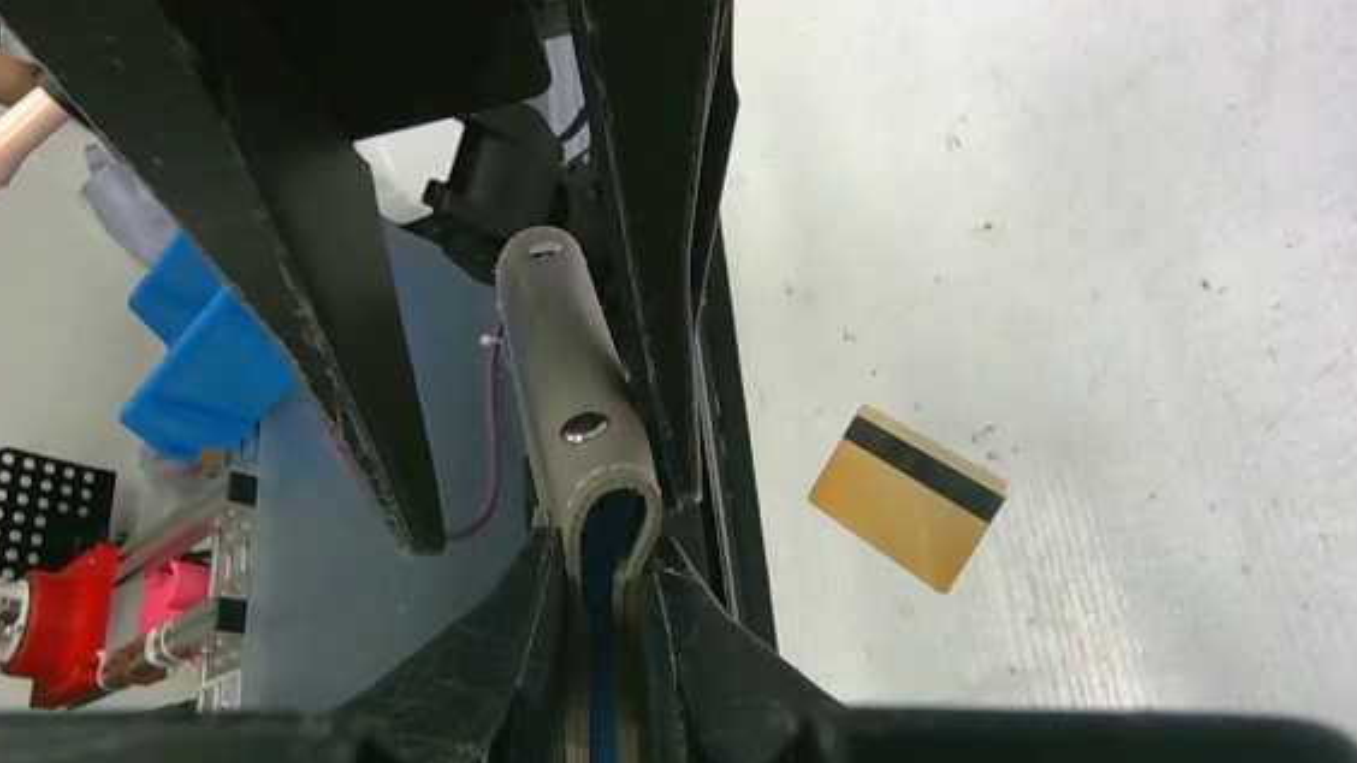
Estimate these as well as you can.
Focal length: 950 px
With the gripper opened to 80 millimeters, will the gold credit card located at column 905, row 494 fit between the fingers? yes
